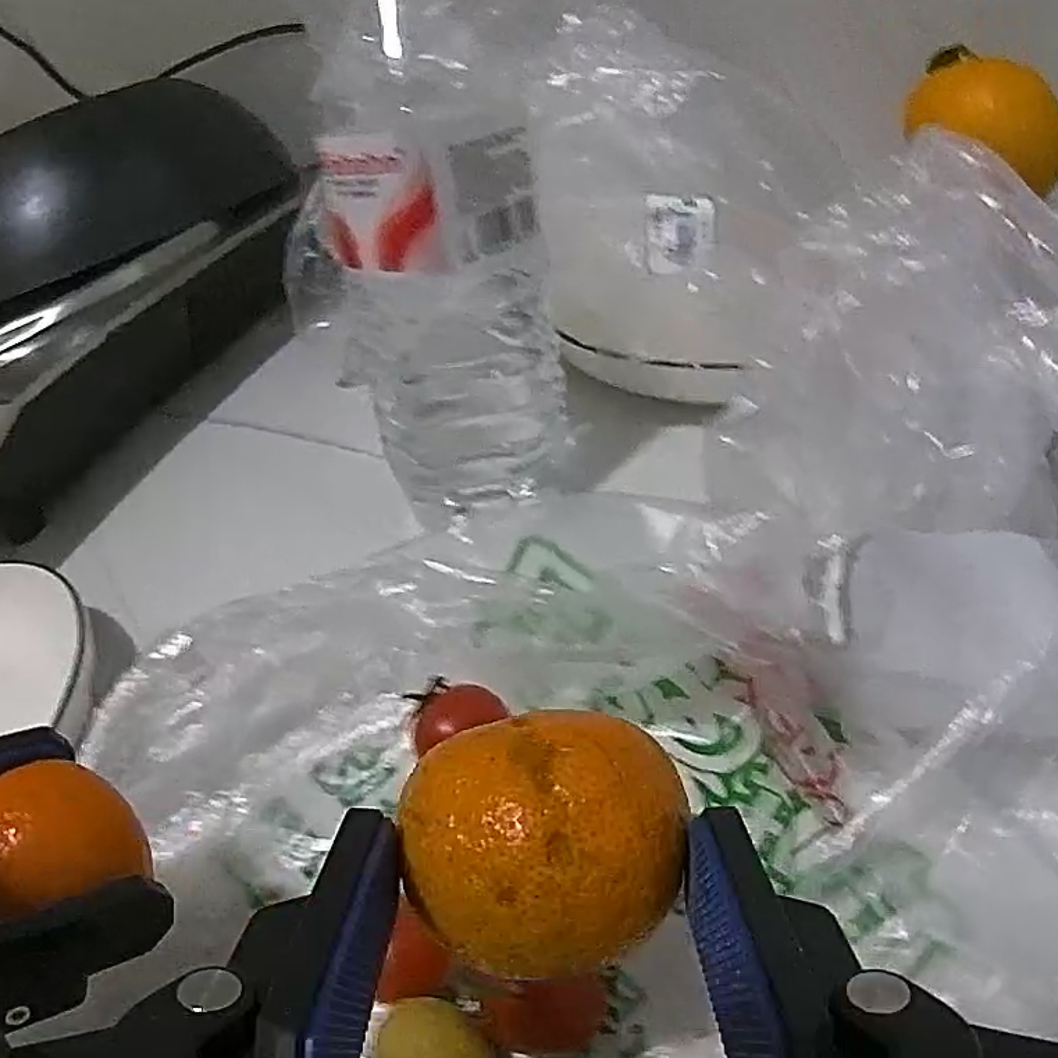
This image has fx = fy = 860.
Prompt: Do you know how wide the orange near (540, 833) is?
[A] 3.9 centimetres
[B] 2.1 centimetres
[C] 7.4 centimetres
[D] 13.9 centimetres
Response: A

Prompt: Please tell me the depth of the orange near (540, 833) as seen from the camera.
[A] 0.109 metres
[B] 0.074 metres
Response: A

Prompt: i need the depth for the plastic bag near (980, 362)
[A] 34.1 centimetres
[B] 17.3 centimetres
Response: B

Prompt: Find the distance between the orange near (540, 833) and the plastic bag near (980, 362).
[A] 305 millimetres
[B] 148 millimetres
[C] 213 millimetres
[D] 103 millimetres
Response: B

